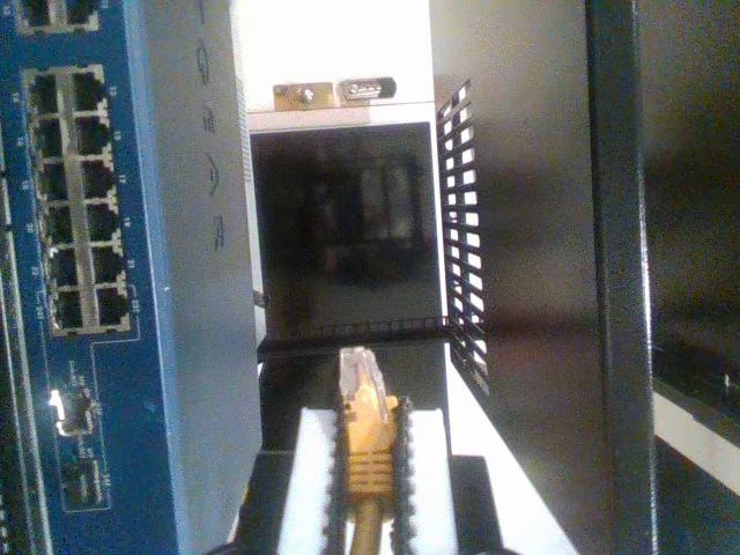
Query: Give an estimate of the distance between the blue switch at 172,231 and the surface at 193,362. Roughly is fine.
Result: The distance is about 6 centimetres.
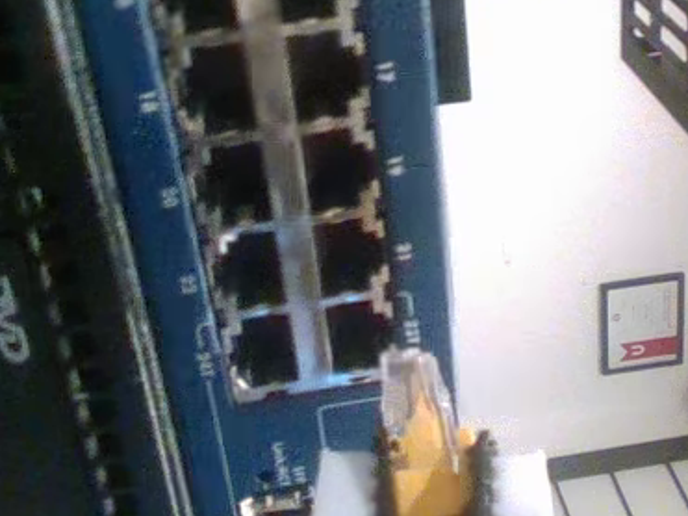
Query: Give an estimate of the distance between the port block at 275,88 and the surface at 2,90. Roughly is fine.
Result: The distance is about 3 centimetres.
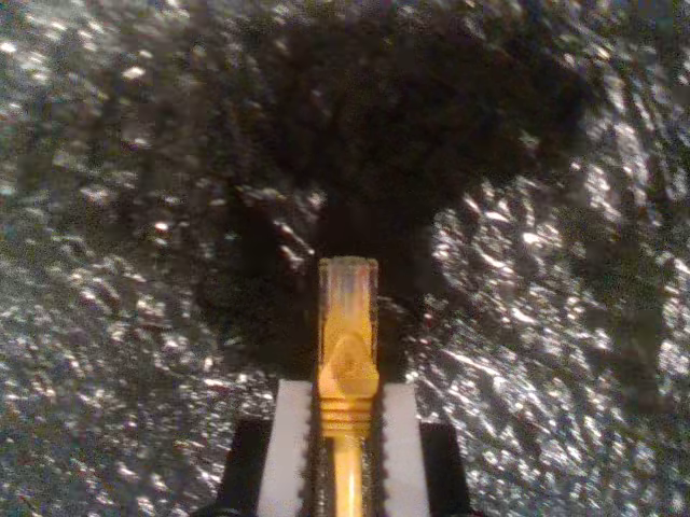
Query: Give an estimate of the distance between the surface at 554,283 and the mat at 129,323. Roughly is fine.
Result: The distance is about 9 centimetres.
